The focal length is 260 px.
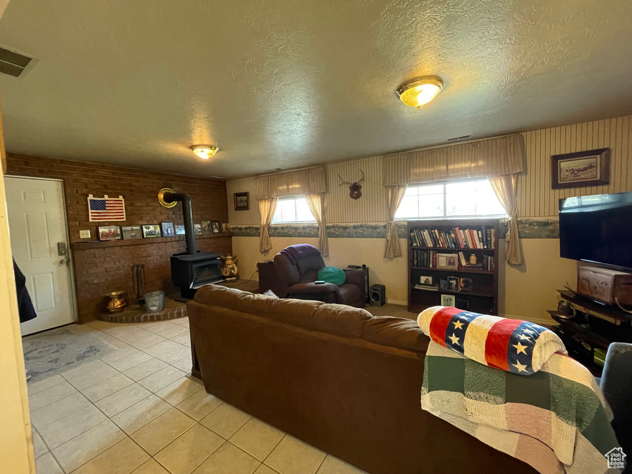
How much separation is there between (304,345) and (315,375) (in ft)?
0.57

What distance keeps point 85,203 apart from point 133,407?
3.21 meters

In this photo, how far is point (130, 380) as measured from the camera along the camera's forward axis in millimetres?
2301

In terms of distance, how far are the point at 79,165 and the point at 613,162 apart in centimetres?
658

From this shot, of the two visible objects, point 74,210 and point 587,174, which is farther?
point 74,210

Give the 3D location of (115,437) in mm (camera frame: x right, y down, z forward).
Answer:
(-1329, 1329, 1695)

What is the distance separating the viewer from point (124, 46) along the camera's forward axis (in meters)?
1.37

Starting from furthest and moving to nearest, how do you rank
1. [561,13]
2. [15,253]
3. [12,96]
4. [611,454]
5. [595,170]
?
[15,253] > [595,170] > [12,96] > [561,13] > [611,454]

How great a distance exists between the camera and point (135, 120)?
7.65ft

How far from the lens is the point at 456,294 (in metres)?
3.48

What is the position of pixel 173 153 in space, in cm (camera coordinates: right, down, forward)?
(-195, -113, 349)

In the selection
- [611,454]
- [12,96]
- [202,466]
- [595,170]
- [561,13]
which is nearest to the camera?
[611,454]

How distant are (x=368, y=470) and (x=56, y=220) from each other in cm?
466

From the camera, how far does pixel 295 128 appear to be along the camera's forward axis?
8.77 ft

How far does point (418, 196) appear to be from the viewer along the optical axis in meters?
3.82

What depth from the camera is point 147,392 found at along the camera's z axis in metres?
2.14

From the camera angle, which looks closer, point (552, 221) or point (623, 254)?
point (623, 254)

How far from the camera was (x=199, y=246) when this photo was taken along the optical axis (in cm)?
530

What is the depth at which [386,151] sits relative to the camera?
3.72 m

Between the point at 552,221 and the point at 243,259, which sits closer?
the point at 552,221

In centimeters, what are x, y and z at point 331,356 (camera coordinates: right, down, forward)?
(8, 62, 132)

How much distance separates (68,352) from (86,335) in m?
0.47

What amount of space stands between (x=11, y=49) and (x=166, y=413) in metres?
2.41
